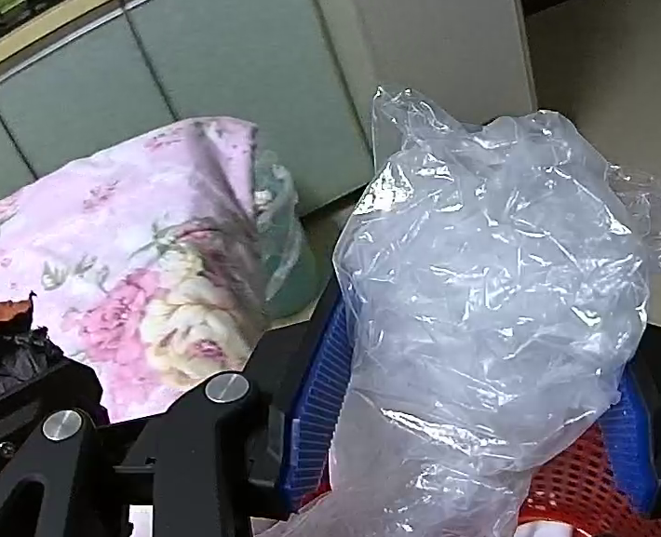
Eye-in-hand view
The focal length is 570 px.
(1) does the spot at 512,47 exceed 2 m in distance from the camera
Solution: no
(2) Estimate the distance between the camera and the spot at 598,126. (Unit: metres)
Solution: 1.374 m or so.
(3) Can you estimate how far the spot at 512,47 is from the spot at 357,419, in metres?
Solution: roughly 1.074 m
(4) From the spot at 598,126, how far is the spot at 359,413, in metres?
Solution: Close to 1.495 m.
